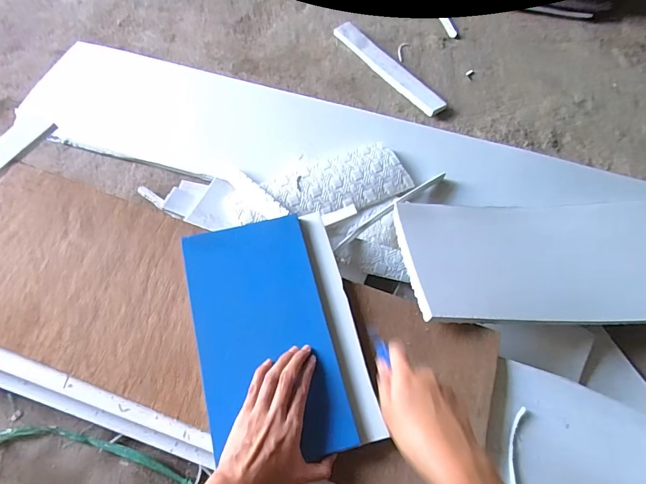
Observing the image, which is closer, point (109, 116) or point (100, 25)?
point (109, 116)

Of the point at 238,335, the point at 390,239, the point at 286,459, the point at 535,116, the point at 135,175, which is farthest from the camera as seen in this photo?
the point at 535,116

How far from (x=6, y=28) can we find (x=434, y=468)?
43.03 inches

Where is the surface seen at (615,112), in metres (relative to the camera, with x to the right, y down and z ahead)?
(0.578, -0.257, 0.800)

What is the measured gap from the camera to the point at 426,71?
0.83m

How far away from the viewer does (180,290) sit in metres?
0.51

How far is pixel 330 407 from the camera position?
44.7 cm

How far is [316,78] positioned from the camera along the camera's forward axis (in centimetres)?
80.4

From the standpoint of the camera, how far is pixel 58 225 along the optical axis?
0.54 metres

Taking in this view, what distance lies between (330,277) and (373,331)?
0.08 m

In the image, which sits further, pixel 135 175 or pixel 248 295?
pixel 135 175

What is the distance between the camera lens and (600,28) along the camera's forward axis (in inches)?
35.35

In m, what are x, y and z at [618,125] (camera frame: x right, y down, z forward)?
(0.577, -0.228, 0.788)

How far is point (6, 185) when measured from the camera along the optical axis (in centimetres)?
55.6

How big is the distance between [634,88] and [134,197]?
1.00 metres

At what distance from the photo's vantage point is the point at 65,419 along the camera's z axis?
1.690 feet

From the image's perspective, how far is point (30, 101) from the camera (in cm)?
73.8

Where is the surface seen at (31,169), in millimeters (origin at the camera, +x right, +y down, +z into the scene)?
(-411, -102, 570)

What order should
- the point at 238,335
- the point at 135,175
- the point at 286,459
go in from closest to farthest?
the point at 286,459
the point at 238,335
the point at 135,175

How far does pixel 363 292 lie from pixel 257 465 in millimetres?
231

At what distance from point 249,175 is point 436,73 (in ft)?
1.53

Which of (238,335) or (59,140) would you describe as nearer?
(238,335)

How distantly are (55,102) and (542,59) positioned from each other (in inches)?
38.05
